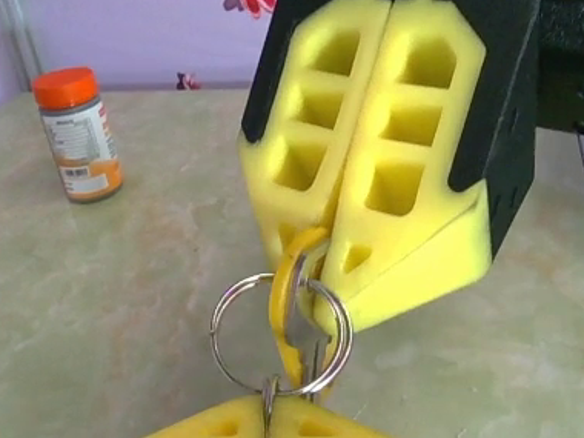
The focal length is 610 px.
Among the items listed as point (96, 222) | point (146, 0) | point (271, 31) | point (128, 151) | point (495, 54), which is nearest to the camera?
point (495, 54)

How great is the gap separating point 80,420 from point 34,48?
0.70 m

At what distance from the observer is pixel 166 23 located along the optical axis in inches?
30.81

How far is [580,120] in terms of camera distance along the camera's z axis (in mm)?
153

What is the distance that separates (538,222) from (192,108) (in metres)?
0.42

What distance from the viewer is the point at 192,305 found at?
38.8 cm

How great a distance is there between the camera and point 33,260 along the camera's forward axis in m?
0.46

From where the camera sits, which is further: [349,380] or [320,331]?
[349,380]

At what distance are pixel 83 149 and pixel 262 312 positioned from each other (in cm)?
23.2

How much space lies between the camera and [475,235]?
0.11 meters

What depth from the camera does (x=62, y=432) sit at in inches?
12.20

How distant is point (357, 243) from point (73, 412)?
26.5cm

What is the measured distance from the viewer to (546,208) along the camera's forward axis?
0.44 m

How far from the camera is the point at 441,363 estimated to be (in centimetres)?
32.4

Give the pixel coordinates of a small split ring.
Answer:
(217, 331)

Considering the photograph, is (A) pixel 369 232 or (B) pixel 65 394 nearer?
(A) pixel 369 232

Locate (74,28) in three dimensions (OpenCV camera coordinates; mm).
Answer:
(-305, -267, 823)

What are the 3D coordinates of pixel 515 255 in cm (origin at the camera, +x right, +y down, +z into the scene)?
(14.3, 2.4, 39.6)
